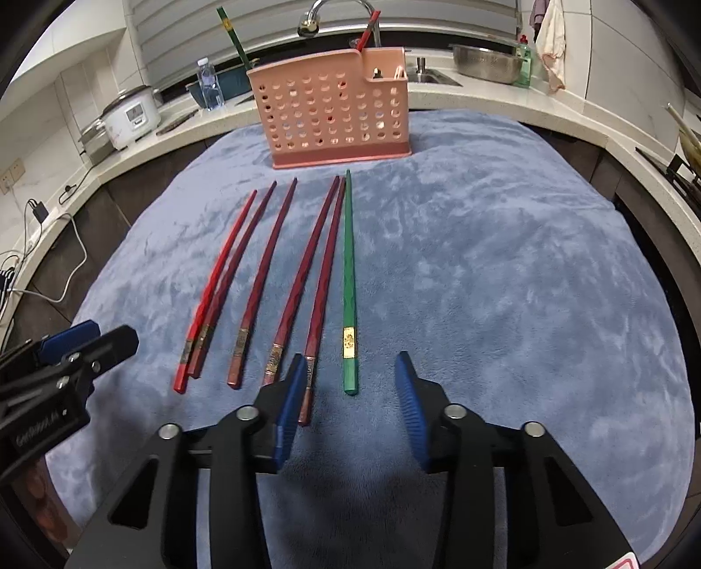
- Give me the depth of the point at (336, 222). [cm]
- 22.9 centimetres
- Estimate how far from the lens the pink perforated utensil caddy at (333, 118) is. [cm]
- 27.1 centimetres
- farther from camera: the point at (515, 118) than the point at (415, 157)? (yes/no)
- yes
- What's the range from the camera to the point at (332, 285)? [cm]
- 19.0 centimetres
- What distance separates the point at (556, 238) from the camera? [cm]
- 18.6 centimetres
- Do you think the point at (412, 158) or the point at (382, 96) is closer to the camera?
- the point at (382, 96)
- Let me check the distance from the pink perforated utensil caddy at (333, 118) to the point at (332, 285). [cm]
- 21.6 centimetres
